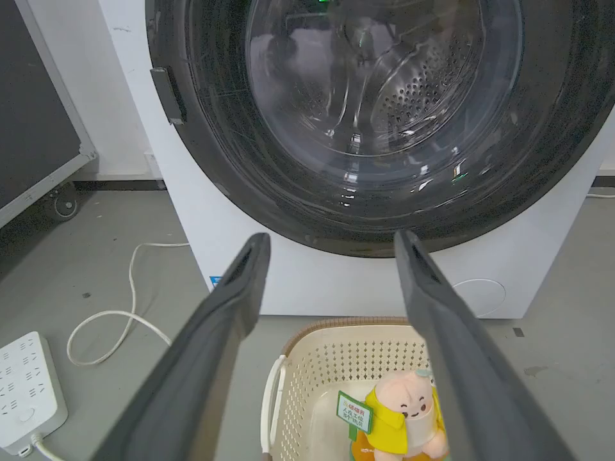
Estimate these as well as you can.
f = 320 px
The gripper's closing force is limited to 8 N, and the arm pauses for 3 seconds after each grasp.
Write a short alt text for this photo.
A robot gripper above a basket with a plush toy, in front of a white washing machine.
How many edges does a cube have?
Twelve edges
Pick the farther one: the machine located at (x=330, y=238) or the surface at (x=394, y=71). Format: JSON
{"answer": "machine located at (x=330, y=238)"}
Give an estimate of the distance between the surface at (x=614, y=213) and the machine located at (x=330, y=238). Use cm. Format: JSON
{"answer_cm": 93.4}
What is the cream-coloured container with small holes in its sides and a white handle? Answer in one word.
Basket
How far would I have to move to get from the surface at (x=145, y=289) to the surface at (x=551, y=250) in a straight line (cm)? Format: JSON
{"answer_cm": 85.1}
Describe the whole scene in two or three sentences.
A white front-loading washing machine with a large, dark-rimmed round door stands on a grey floor. In front of it is a cream basket holding a soft toy in yellow, with two dark gripper fingers reaching in from the bottom of the view. A white power strip and a white cable lie on the floor to the left.
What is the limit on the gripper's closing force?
The closing force is limited to 8 N.
